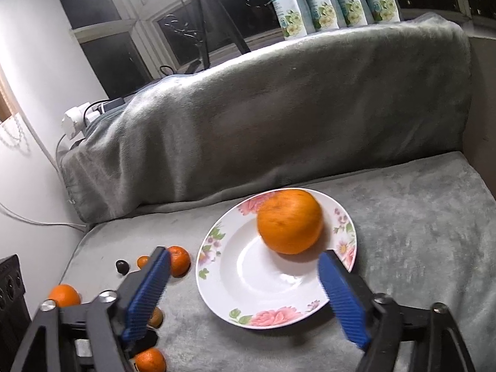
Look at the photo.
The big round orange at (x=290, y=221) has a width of 7.2 cm.
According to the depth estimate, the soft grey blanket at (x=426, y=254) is 17.1 cm from the camera.
